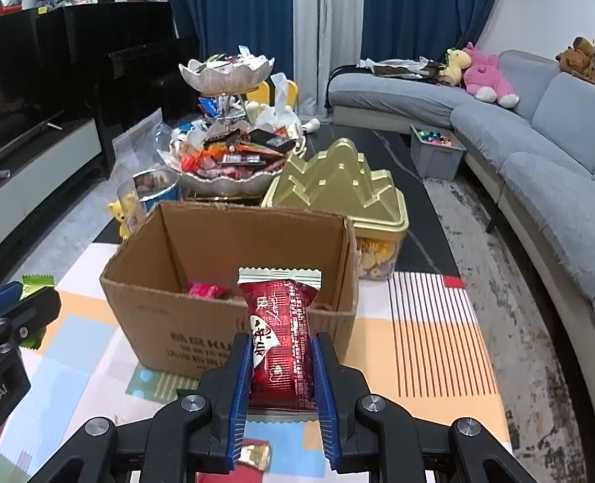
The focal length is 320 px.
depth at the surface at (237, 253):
15.8 inches.
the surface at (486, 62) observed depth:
74.7 inches.
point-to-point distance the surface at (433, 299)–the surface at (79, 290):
22.6 inches.
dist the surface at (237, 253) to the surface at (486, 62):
101.3 inches.
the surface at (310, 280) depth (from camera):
5.0 inches.
